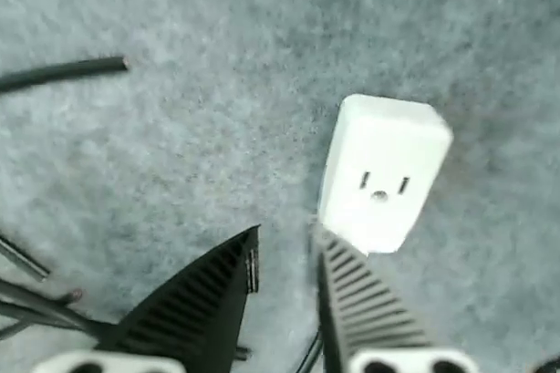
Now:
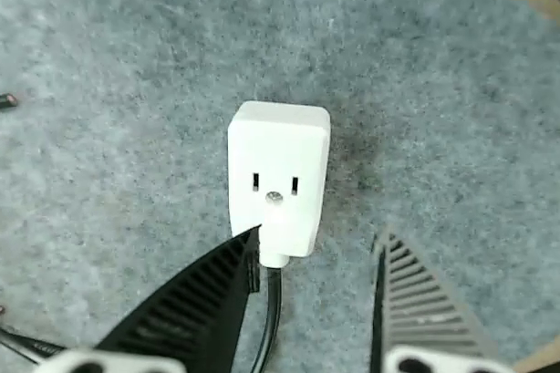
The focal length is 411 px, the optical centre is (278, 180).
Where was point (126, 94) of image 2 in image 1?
[261, 62]
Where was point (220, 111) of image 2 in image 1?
[362, 88]
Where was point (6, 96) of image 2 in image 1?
[122, 58]
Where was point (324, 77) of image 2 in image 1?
[480, 55]
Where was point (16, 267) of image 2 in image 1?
[100, 249]
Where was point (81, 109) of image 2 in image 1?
[205, 78]
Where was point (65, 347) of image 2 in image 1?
hidden
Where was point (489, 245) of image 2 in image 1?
out of view
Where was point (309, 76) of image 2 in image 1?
[466, 53]
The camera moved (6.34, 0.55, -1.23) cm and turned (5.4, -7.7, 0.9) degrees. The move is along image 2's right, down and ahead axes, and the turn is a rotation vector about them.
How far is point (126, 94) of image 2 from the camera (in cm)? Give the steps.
Same point in image 1: (261, 62)
Lens distortion: small
Corrected for the turn = (261, 62) rotated by (-5.4, 7.7, -0.9) degrees = (315, 103)
Shift in x = 315 − 126 = 189 px
Pixels from centre = 315 − 278 = 37 px
Depth = (focal length × move right − pixels from centre × move ahead) ÷ shift = (411 × 6.34 − 37 × (-1.23)) ÷ 189 = (2605.74 − (-45.51)) ÷ 189 = 2651.25 ÷ 189 = 14.0 cm
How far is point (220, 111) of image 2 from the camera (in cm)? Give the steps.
Same point in image 1: (362, 88)
Lens distortion: small
Corrected for the turn = (362, 88) rotated by (-5.4, 7.7, -0.9) degrees = (418, 124)
Shift in x = 418 − 220 = 198 px
Pixels from centre = 418 − 278 = 140 px
Depth = (focal length × move right − pixels from centre × move ahead) ÷ shift = (411 × 6.34 − 140 × (-1.23)) ÷ 198 = (2605.74 − (-172.2)) ÷ 198 = 2777.94 ÷ 198 = 14.0 cm
